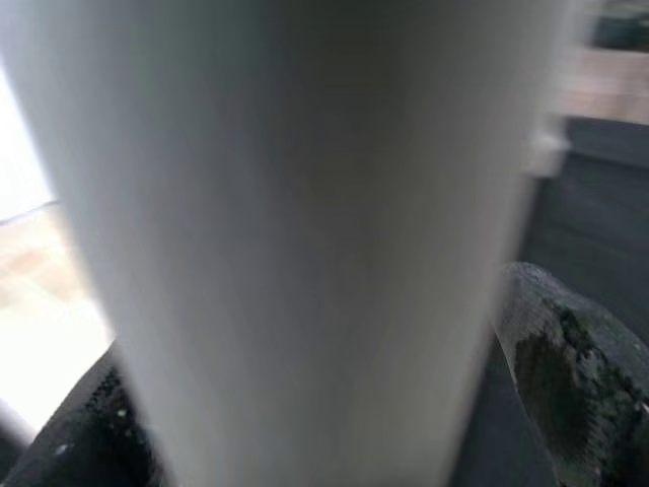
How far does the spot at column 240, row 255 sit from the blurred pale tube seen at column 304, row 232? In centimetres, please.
0.9 centimetres

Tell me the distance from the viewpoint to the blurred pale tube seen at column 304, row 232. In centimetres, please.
4.8 centimetres

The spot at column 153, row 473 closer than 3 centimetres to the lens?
no

